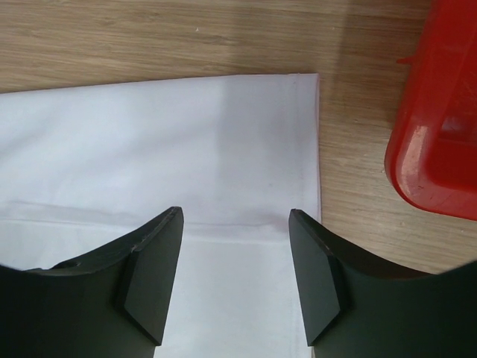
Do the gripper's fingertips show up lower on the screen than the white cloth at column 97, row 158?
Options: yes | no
yes
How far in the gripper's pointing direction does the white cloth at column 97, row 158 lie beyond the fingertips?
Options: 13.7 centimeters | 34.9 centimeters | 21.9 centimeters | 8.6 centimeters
8.6 centimeters
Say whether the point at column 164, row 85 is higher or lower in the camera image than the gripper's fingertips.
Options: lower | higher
higher
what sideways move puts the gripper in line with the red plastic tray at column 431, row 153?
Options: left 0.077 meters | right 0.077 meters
right 0.077 meters
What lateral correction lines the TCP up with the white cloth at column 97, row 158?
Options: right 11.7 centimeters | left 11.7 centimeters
left 11.7 centimeters
